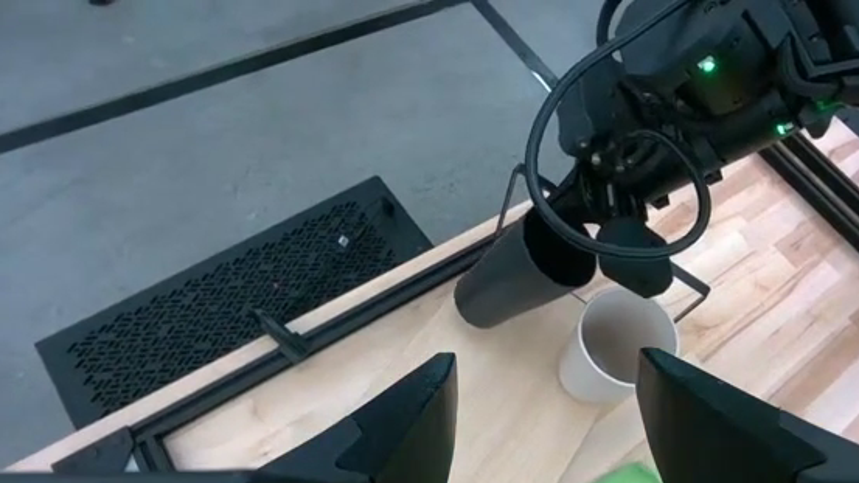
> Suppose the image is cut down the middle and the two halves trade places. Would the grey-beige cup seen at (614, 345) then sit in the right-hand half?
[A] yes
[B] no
B
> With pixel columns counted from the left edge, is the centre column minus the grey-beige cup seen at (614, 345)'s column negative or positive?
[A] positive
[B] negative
B
